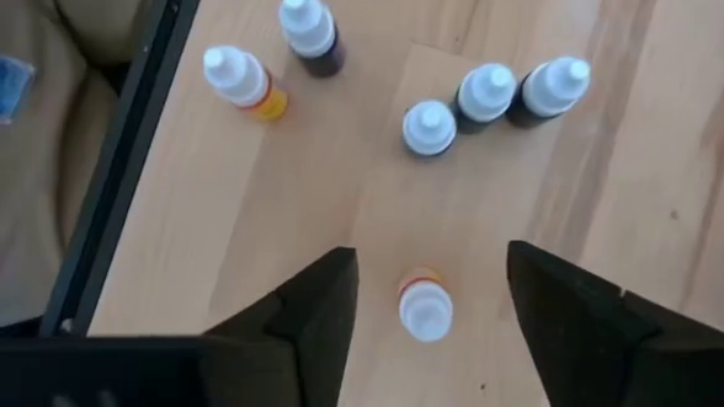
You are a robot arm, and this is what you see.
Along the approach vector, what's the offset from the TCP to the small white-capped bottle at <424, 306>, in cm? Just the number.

0.8

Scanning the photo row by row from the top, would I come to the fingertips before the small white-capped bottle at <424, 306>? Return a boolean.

true

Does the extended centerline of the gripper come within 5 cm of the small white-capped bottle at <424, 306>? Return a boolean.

true

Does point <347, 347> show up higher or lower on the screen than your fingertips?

lower

